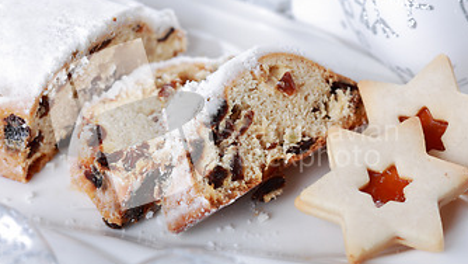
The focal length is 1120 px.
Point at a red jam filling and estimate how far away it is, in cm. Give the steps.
Pixel: (386, 186)
Endpoints: (360, 188), (411, 181)
Apparent span = sqrt((411 - 360)^2 + (188 - 181)^2) = 51 px
True span ≈ 1.7 cm
Depth = focal length * true span / apparent span = 1120 * 1.7 / 51 = 37.3 cm
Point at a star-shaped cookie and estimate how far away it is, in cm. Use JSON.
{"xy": [394, 194], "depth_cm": 37.5}
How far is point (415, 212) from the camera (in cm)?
36.3
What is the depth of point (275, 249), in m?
0.38
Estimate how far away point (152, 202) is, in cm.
38.6
